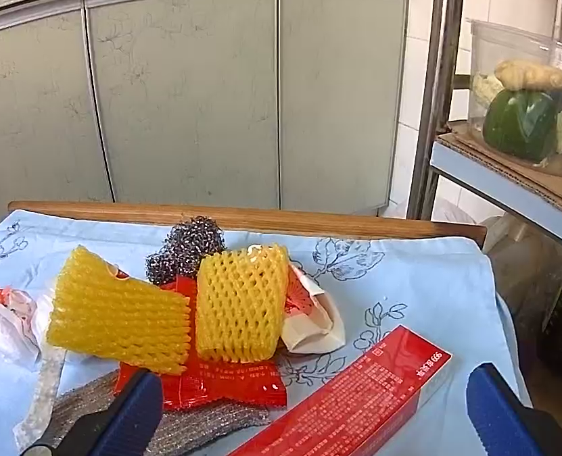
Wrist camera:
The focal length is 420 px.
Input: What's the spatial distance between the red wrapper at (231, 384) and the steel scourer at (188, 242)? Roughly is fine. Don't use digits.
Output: Twelve centimetres
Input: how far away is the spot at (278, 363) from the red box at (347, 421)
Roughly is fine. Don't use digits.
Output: Seven centimetres
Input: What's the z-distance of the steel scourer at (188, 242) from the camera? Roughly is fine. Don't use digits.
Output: Thirty centimetres
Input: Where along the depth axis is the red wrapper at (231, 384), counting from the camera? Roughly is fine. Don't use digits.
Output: Twenty-two centimetres
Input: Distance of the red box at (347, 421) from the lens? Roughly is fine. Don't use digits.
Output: Nineteen centimetres
